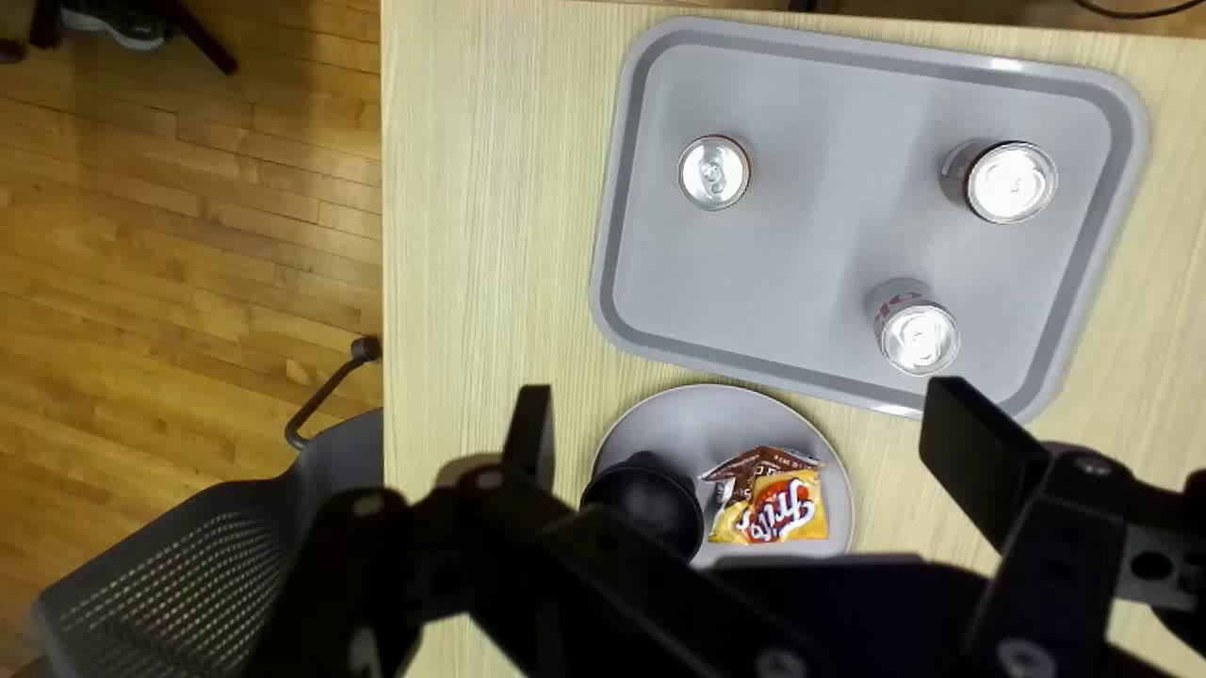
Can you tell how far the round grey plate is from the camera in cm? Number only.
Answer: 68.2
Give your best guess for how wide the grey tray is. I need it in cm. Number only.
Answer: 41.3
